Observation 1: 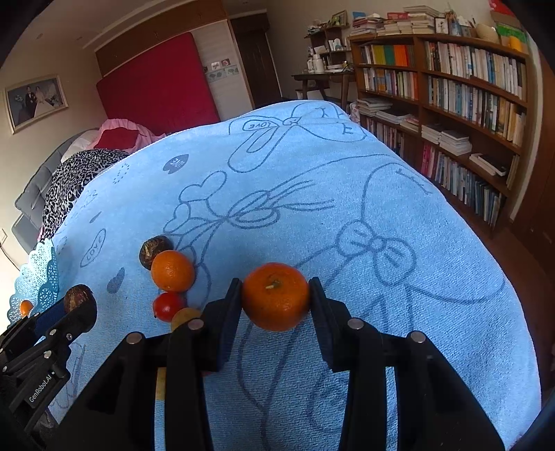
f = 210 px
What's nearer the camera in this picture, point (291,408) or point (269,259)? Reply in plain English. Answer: Weighing point (291,408) against point (269,259) for camera distance, the nearer is point (291,408).
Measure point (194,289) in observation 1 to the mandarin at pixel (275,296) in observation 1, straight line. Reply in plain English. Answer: The actual distance between point (194,289) in observation 1 and the mandarin at pixel (275,296) in observation 1 is close to 10.4 cm.
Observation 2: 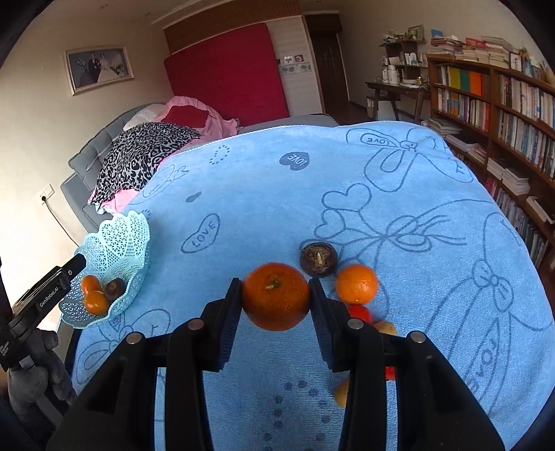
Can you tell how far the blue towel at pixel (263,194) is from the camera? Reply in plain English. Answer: The image puts the blue towel at pixel (263,194) at a depth of 35.0 cm.
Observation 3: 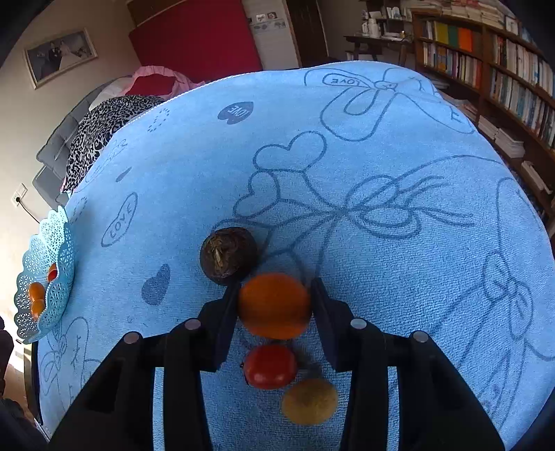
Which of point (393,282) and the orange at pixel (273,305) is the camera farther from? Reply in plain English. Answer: In this photo, of point (393,282) and the orange at pixel (273,305), the more distant one is point (393,282).
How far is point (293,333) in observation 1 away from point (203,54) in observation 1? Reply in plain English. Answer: The straight-line distance between point (293,333) in observation 1 and point (203,54) in observation 1 is 389.0 cm.
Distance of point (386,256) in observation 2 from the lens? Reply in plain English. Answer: Relative to the camera, point (386,256) in observation 2 sits at a depth of 21.1 cm.
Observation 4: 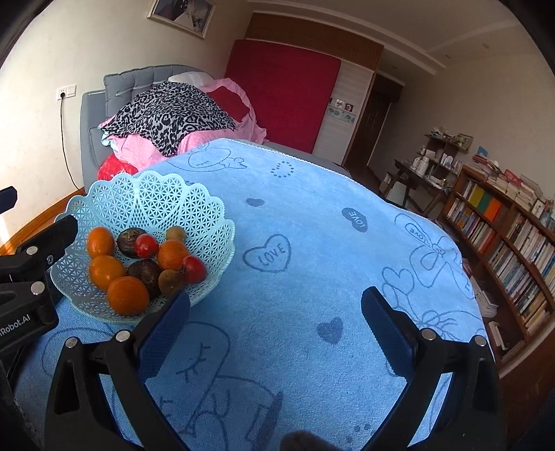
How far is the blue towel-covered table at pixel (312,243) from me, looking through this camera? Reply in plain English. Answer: In this image, the depth of the blue towel-covered table at pixel (312,243) is roughly 32.8 cm.
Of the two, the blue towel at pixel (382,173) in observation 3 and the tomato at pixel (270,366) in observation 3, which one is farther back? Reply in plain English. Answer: Of the blue towel at pixel (382,173) in observation 3 and the tomato at pixel (270,366) in observation 3, the one farther from the camera is the blue towel.
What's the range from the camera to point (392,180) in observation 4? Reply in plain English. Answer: The camera sees point (392,180) in observation 4 at a depth of 284.5 cm.
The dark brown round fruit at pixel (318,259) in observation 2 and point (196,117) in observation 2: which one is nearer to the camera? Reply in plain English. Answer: Comparing how far the dark brown round fruit at pixel (318,259) in observation 2 and point (196,117) in observation 2 are from the camera, the nearer is the dark brown round fruit at pixel (318,259) in observation 2.
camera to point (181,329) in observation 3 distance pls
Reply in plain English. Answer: As far as I can tell, point (181,329) in observation 3 is 7.0 cm from the camera.
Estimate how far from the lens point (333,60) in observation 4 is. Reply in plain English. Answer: Relative to the camera, point (333,60) in observation 4 sits at a depth of 252.1 cm.
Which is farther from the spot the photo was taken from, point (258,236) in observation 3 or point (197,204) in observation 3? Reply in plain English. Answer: Of the two, point (258,236) in observation 3 and point (197,204) in observation 3, the farther is point (197,204) in observation 3.
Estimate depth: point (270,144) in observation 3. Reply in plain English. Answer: In camera coordinates, point (270,144) in observation 3 has a depth of 21.9 cm.
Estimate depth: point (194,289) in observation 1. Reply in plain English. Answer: The image puts point (194,289) in observation 1 at a depth of 17.3 cm.
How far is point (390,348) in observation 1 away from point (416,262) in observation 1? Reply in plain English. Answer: Going straight from point (390,348) in observation 1 to point (416,262) in observation 1 covers 10.6 cm.
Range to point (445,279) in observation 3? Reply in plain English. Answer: The distance between the lens and point (445,279) in observation 3 is 10.4 cm.
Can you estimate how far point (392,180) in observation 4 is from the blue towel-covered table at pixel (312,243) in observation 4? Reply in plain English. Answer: The distance of the blue towel-covered table at pixel (312,243) in observation 4 from point (392,180) in observation 4 is about 314.0 cm.
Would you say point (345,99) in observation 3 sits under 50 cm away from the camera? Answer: yes
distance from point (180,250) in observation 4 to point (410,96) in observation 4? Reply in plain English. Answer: Measured point to point, point (180,250) in observation 4 and point (410,96) in observation 4 are 516.0 cm apart.
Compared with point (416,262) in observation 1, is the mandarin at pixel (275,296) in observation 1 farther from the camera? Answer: no
